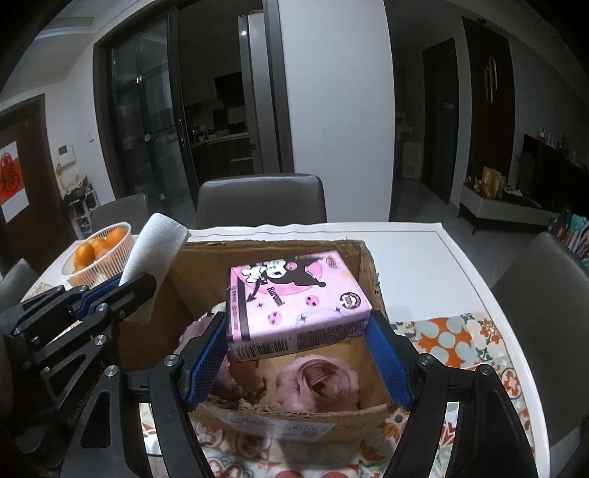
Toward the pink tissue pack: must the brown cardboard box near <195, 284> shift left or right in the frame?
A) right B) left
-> A
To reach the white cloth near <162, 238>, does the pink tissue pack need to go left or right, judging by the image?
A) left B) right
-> A
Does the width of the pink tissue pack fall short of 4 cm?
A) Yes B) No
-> B
